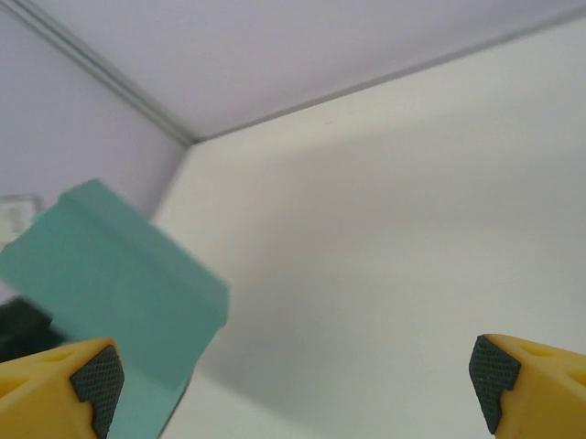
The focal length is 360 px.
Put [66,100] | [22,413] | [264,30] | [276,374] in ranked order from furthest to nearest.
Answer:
1. [66,100]
2. [264,30]
3. [276,374]
4. [22,413]

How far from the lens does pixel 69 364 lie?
0.248 feet

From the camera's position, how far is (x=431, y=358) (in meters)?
0.279

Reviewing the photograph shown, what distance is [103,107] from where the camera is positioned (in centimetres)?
72.4

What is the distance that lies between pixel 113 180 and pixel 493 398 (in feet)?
2.561

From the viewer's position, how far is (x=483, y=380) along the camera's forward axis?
0.090m

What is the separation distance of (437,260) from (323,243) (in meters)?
0.136

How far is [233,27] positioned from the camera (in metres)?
0.530

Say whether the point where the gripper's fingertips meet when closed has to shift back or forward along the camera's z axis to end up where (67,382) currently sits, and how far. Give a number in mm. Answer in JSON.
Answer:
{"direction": "back", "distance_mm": 20}

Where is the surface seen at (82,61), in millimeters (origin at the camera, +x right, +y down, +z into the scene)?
(-412, -306, 687)

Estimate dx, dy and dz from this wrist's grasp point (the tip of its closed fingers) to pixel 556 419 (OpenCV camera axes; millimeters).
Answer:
(48, 2, -27)

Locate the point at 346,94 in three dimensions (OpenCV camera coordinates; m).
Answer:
(0.078, -0.188, 0.539)

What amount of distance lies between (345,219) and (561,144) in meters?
0.211

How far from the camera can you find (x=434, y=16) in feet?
1.376

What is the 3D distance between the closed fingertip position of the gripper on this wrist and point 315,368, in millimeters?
272

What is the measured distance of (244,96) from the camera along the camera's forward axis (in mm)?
667

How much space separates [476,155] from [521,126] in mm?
44

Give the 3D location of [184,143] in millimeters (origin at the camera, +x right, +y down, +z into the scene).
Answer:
(-261, -179, 843)

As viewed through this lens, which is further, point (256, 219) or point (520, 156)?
point (256, 219)

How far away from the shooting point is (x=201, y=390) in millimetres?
426

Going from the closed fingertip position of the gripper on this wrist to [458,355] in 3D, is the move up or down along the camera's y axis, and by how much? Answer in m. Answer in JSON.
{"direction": "down", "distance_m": 0.068}

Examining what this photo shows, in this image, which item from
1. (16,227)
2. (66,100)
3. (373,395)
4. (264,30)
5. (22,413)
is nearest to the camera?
(22,413)

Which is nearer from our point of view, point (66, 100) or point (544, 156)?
point (544, 156)

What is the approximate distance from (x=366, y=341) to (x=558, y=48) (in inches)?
13.20

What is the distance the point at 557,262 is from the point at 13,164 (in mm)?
775

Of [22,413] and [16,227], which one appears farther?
[16,227]

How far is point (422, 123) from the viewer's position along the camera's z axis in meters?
0.408
